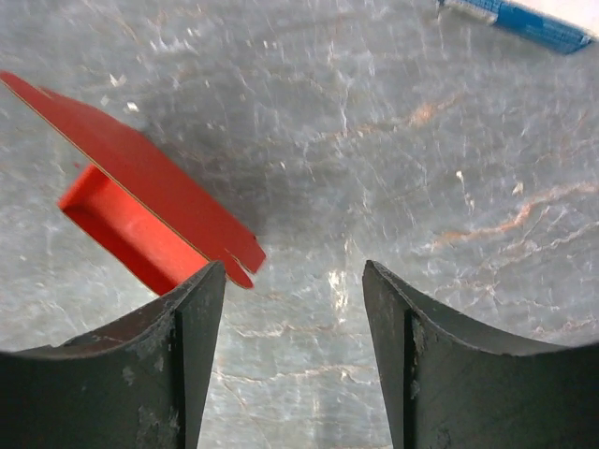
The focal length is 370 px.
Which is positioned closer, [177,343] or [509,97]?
[177,343]

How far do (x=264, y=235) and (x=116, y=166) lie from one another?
13.3 cm

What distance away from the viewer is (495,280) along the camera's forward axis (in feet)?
0.96

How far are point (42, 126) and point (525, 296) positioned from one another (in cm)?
41.6

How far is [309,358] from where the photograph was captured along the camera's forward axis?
0.30m

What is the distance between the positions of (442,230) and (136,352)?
0.27m

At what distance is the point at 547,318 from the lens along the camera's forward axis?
0.29m

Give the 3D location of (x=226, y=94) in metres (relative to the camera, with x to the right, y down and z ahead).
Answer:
(-0.056, -0.103, 0.289)

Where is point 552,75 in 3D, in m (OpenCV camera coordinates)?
(0.199, -0.117, 0.282)

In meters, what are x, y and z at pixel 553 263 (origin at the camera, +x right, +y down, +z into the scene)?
(0.206, 0.031, 0.292)

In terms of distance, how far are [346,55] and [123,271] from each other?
251 millimetres

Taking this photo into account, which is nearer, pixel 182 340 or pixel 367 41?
pixel 182 340

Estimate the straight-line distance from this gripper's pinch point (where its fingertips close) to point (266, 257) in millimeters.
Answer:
147

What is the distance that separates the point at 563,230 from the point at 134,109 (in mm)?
358

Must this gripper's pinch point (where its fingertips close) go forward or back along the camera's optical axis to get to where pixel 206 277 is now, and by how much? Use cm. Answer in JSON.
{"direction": "back", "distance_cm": 2.5}

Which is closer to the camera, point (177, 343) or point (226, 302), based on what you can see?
point (177, 343)

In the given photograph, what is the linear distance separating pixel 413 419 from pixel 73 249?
0.989ft

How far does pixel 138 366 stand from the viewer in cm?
7.1

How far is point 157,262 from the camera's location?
296 mm

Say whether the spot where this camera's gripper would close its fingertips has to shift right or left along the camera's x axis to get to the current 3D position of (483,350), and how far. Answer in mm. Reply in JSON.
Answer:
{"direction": "right", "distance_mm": 33}

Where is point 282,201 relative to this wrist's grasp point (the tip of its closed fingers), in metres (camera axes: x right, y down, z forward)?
(-0.010, -0.037, 0.145)

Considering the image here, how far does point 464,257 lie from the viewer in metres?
0.29

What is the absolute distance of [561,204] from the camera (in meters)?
0.29

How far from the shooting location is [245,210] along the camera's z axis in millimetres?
295

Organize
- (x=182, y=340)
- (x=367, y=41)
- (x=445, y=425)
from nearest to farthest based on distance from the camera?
(x=445, y=425), (x=182, y=340), (x=367, y=41)

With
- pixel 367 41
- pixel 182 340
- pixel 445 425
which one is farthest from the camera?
pixel 367 41

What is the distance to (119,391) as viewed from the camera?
6.3 cm
